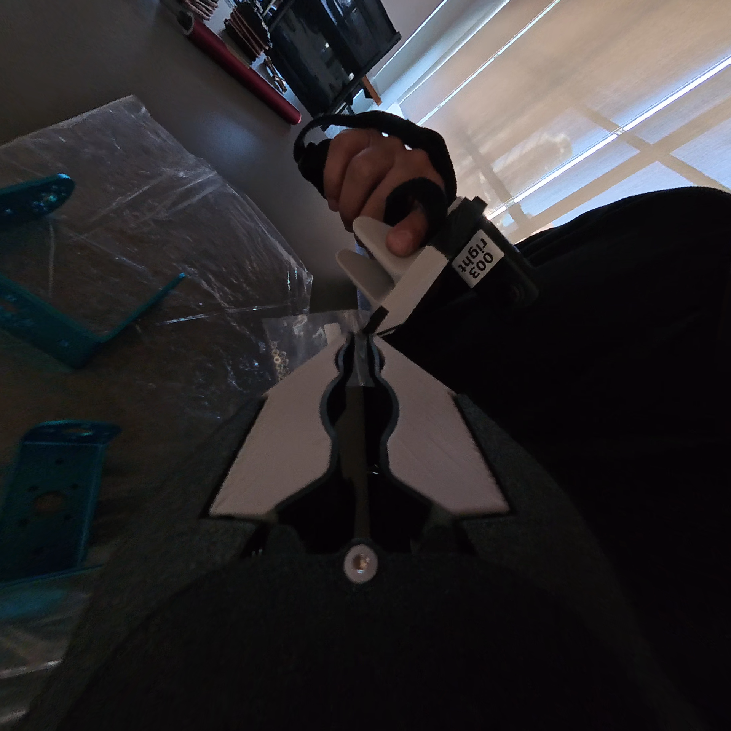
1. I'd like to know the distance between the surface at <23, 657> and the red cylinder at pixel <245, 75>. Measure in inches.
about 19.3 in
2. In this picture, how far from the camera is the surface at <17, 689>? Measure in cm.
about 8.4 cm
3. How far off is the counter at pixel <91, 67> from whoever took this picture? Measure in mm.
about 192 mm
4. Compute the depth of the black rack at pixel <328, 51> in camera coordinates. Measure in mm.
about 1670 mm
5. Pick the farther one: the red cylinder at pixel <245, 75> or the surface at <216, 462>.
the red cylinder at pixel <245, 75>
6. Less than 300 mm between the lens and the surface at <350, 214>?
yes
